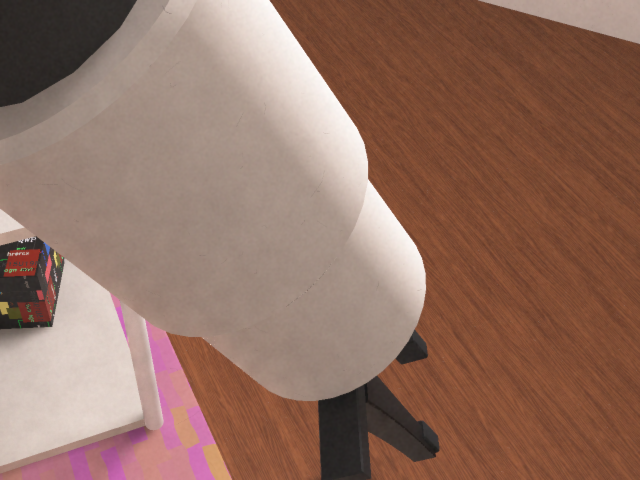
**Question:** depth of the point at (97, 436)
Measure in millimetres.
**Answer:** 750

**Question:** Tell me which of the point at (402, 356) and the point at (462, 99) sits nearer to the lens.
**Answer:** point at (402, 356)

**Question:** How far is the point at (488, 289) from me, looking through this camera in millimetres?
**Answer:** 2171

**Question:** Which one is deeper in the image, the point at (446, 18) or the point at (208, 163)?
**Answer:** point at (446, 18)

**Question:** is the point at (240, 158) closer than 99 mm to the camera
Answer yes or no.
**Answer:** No.

